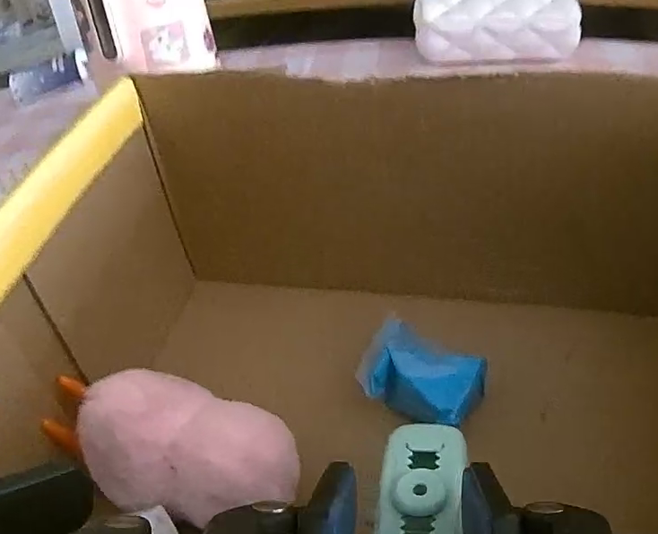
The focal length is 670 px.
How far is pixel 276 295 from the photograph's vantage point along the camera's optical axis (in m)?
0.33

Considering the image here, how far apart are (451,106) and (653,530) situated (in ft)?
0.56

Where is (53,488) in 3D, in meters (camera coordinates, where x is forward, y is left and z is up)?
(0.135, 0.063, -0.048)

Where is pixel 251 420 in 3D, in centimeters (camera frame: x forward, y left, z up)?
(21.9, 2.6, -5.1)

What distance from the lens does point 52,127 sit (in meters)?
0.54

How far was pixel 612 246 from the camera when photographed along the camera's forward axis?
10.16 inches

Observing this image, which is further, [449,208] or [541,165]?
[449,208]

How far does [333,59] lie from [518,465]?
391mm

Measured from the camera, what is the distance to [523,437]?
24.6 centimetres

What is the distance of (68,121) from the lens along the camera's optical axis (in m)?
0.54

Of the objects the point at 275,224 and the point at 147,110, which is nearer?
the point at 147,110

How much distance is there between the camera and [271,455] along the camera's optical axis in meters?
0.21

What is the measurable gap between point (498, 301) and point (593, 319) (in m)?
0.04

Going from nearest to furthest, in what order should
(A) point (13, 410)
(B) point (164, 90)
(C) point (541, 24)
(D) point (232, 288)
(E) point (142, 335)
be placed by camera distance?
(A) point (13, 410) < (B) point (164, 90) < (E) point (142, 335) < (D) point (232, 288) < (C) point (541, 24)

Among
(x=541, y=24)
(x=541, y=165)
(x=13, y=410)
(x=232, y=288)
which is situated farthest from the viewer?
(x=541, y=24)

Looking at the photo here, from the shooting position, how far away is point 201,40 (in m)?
0.41

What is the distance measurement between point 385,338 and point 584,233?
91mm

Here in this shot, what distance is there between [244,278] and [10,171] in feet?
0.91

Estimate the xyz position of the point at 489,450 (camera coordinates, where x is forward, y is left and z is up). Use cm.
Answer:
(24.4, -6.1, -7.0)

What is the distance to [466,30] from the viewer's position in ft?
1.53

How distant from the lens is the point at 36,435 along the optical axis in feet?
0.74

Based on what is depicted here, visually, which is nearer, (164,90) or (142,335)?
(164,90)

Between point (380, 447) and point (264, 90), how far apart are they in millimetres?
146
